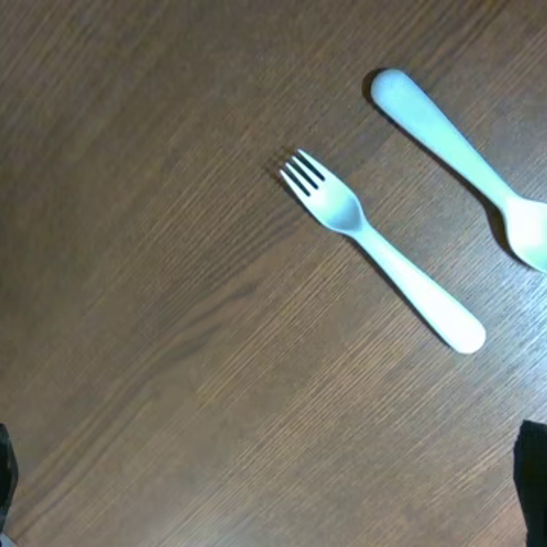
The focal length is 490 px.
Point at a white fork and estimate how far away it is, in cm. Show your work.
Location: (328, 199)
Edges: (289, 160), (477, 348)
Apparent size = √((477 - 289)² + (348 - 160)²) = 266 px
Physical size ≈ 16.0 cm
Distance from the camera = focal length · physical size / apparent size = 490 · 16.0 / 266 = 29.5 cm
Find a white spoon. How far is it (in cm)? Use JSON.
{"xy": [546, 240], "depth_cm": 28.3}
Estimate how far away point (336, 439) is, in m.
0.320
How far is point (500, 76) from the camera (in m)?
0.278
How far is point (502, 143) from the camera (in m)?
0.284
